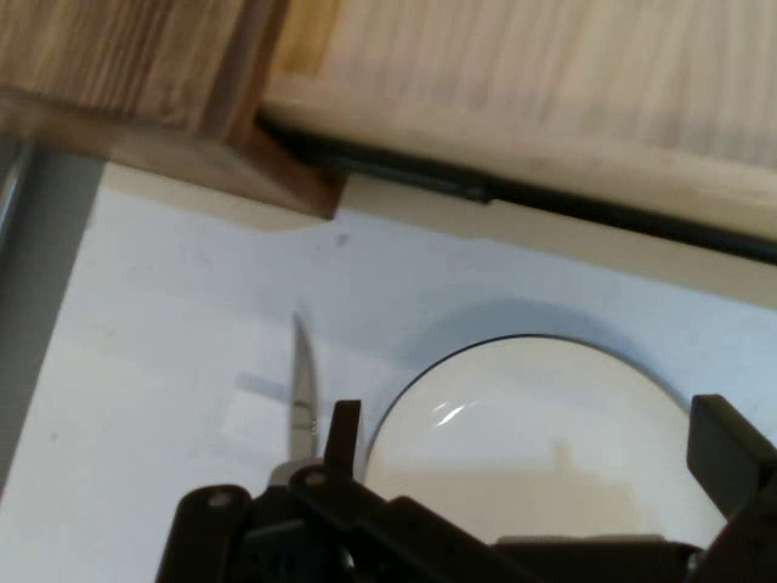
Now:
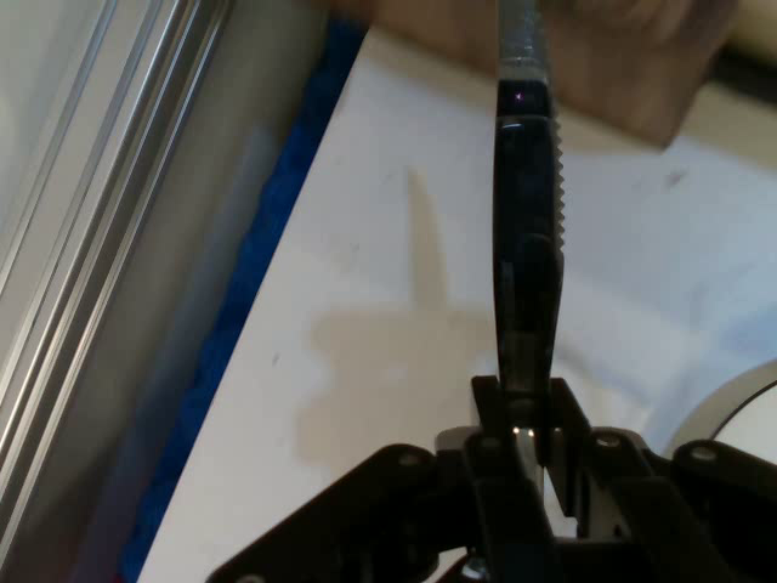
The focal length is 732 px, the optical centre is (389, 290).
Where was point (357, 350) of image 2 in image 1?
[112, 427]
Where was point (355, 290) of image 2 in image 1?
[107, 375]
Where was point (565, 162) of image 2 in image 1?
[261, 241]
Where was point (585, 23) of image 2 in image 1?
[160, 126]
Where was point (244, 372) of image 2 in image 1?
[21, 463]
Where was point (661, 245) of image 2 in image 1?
[338, 296]
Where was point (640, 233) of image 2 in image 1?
[322, 289]
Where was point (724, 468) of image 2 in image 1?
on the gripper
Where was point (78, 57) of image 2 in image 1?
out of view
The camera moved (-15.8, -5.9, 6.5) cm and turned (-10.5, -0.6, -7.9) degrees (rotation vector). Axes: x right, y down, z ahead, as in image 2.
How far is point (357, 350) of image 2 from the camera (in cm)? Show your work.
Match in image 1: (112, 427)
Lens distortion: small
Without the rotation = (112, 427) rotated by (10.5, 0.6, 7.9) degrees = (117, 253)
Disparity in x = 117 - 357 = -240 px
Pixels from centre = 117 - 389 = -272 px
Depth = (focal length * move right - pixels from centre * move ahead) / disparity = (732 * (-15.8) - (-272) * 6.5) / (-240) = (-11565.6 - (-1768)) / (-240) = -9797.6 / (-240) = 40.8 cm
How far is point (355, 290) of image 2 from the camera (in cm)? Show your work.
Match in image 1: (107, 375)
Lens distortion: small
Without the rotation = (107, 375) rotated by (10.5, 0.6, 7.9) degrees = (116, 202)
Disparity in x = 116 - 355 = -239 px
Pixels from centre = 116 - 389 = -273 px
Depth = (focal length * move right - pixels from centre * move ahead) / disparity = (732 * (-15.8) - (-273) * 6.5) / (-239) = (-11565.6 - (-1774.5)) / (-239) = -9791.1 / (-239) = 41.0 cm
